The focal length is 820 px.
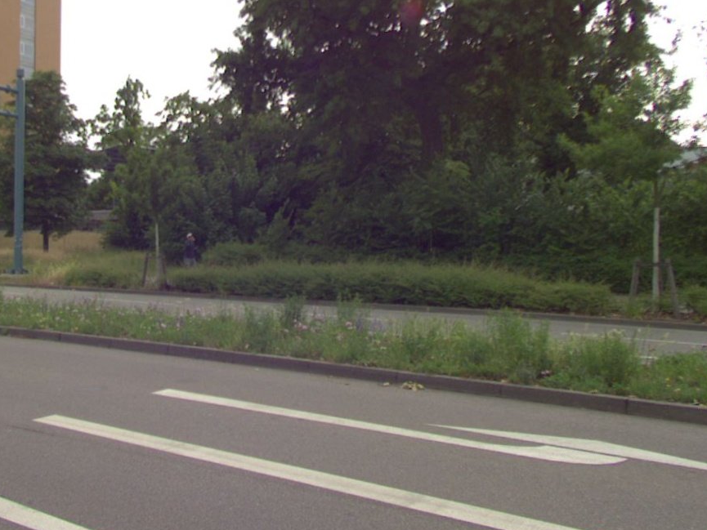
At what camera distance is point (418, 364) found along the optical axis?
8535mm

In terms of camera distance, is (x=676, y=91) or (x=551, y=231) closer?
(x=676, y=91)

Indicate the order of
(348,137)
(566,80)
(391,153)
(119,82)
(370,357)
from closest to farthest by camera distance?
(370,357), (566,80), (348,137), (391,153), (119,82)

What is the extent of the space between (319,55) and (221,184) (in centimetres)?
1150

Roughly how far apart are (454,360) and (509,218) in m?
18.4

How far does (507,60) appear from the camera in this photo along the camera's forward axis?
29.1 meters

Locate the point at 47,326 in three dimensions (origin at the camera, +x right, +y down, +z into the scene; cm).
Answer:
(-430, 86, 1102)

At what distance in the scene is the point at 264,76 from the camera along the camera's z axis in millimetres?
32273

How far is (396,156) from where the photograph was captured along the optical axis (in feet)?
127

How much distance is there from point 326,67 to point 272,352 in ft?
67.8

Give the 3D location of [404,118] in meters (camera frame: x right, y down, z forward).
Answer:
(2.10, -6.18, 36.21)

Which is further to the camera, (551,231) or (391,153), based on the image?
(391,153)

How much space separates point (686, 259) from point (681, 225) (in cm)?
128

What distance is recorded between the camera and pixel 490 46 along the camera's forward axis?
2530 centimetres

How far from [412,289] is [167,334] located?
409 inches

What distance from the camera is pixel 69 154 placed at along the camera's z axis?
44.2 meters

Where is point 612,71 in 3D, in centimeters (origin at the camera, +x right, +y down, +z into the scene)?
(1310, -984, 4570)

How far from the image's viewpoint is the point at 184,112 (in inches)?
1832

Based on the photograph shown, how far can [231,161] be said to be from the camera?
129 feet

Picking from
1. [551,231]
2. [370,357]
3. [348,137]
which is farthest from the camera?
[348,137]

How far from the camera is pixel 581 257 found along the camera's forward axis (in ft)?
81.1

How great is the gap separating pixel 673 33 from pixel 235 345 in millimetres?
12664
